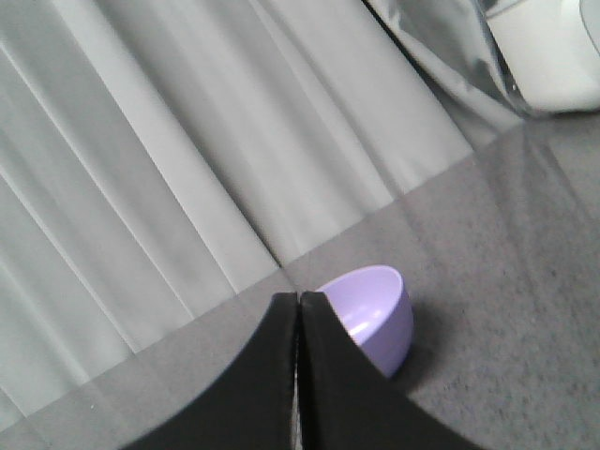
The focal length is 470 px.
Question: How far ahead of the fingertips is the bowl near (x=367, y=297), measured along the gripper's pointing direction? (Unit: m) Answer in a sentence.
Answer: Along the gripper's pointing direction, the bowl near (x=367, y=297) lies ahead of the fingertips by 0.266 m.

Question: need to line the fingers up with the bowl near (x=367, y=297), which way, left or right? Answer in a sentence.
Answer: For alignment with the bowl near (x=367, y=297), the direction of travel is right.

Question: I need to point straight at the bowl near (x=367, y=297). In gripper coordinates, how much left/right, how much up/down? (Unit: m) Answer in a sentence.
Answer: The alignment correction needed for the bowl near (x=367, y=297) in gripper coordinates is 0.066 m to the right and 0.156 m down.

